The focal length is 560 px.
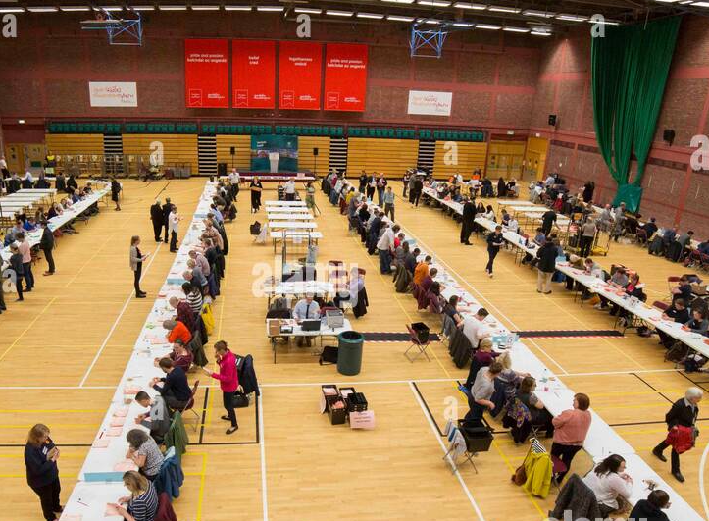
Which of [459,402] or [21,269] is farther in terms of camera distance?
[21,269]

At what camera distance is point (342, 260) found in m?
19.3

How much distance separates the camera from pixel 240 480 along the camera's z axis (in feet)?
25.3

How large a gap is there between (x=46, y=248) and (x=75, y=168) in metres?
19.7

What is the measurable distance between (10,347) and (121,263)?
638 cm

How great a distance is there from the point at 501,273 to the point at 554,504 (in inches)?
475

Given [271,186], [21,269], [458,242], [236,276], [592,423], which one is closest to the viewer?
[592,423]

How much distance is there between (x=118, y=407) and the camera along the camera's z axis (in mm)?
7632

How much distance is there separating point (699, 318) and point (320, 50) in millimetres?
27767

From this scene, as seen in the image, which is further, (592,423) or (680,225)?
(680,225)

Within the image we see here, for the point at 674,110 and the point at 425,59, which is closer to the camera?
the point at 674,110

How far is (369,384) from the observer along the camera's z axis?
10954mm

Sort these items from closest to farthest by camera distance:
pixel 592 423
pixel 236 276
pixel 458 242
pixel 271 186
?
pixel 592 423 < pixel 236 276 < pixel 458 242 < pixel 271 186

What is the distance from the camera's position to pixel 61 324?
12886 millimetres

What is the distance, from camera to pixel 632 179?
27919 millimetres

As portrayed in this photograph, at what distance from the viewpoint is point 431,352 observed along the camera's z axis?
1264 cm

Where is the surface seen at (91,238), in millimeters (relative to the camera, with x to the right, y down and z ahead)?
(-10068, -767, 20651)

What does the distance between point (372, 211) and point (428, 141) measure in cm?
1632

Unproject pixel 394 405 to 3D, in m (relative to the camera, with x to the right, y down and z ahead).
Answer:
(0.71, 2.72, 10.17)

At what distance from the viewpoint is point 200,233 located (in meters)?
17.6

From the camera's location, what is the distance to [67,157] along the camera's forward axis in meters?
33.5

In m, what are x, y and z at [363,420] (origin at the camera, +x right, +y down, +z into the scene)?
(0.13, 2.74, 9.25)

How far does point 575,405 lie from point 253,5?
28680 mm
